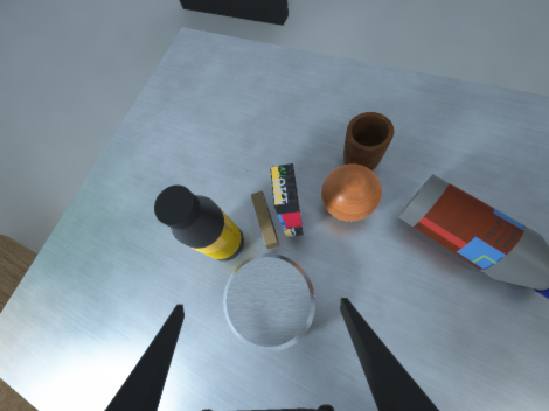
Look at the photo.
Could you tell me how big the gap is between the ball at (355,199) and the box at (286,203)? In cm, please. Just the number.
2.3
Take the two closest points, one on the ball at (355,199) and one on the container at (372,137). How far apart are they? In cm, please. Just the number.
0.8
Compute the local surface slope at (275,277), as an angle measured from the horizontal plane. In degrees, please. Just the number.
0
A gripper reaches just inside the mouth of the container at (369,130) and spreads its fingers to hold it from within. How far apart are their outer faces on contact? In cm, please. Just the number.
3.4
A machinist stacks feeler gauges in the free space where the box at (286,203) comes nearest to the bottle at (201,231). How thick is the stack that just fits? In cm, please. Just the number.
4.7
